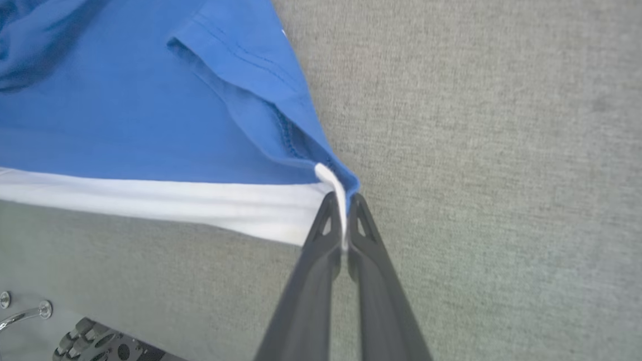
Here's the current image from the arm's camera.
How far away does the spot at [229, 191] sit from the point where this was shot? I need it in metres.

About 0.147 metres from the camera.

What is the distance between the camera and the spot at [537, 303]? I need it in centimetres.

Roughly 11.3 centimetres.

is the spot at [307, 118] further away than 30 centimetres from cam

no

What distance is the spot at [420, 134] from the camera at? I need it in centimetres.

Roughly 13.0 centimetres from the viewpoint.

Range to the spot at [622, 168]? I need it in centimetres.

It's 10.6 centimetres away.

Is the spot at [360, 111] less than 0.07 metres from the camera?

no

